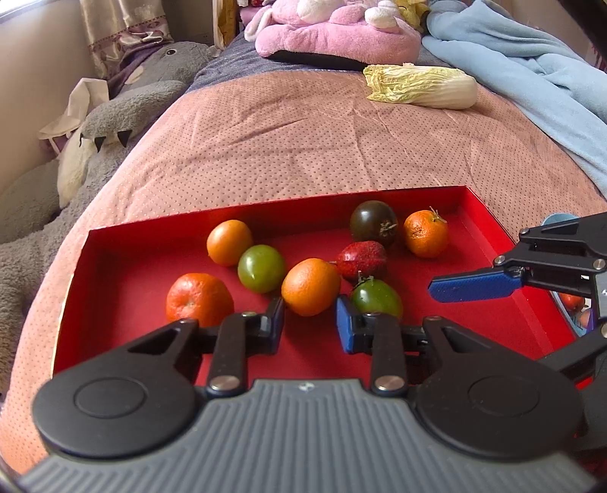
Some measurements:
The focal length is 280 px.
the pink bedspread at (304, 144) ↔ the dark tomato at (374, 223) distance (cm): 15.8
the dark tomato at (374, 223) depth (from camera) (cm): 19.7
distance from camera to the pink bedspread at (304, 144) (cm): 31.3
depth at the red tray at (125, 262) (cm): 18.8
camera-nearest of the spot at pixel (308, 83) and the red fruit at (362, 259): red fruit at (362, 259)
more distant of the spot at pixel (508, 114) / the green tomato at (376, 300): spot at pixel (508, 114)
